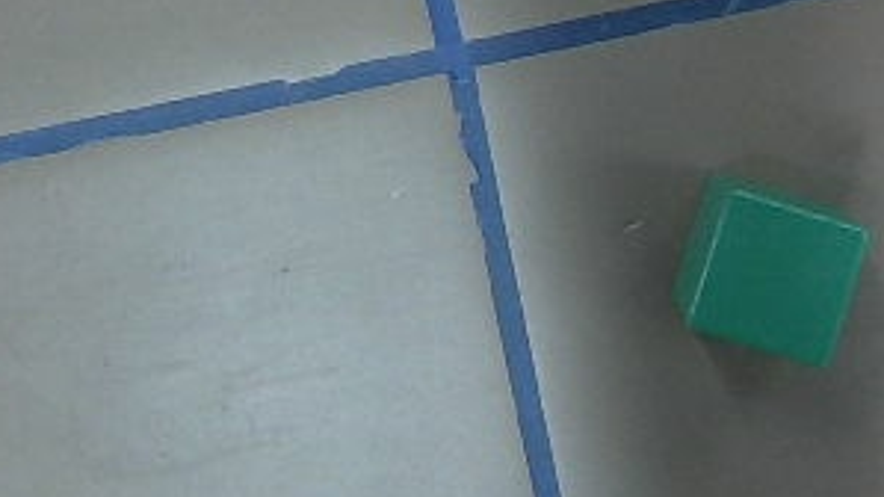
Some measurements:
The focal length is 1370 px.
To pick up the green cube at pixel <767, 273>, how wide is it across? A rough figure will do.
roughly 0.06 metres
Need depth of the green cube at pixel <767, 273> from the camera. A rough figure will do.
roughly 0.45 metres
